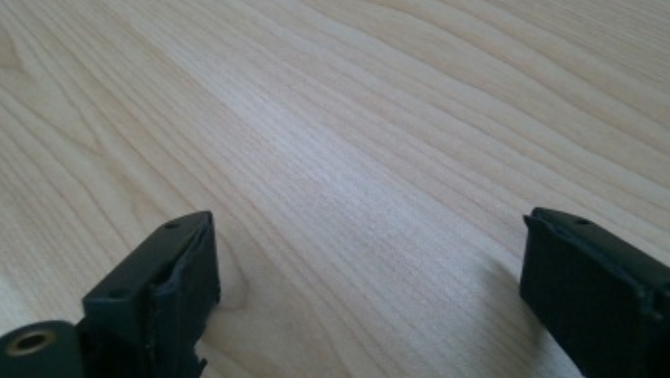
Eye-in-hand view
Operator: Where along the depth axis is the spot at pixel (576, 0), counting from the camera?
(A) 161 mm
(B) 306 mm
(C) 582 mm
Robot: A
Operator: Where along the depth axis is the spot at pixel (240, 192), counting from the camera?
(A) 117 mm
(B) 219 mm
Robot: A
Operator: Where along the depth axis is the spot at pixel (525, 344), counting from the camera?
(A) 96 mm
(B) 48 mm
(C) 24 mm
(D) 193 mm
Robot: A
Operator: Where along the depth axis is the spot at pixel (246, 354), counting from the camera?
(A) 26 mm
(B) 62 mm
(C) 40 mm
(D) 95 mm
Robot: D
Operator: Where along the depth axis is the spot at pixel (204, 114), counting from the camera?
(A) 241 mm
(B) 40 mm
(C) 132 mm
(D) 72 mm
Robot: C
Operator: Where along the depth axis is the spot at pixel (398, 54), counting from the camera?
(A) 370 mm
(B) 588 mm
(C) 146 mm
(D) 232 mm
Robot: C
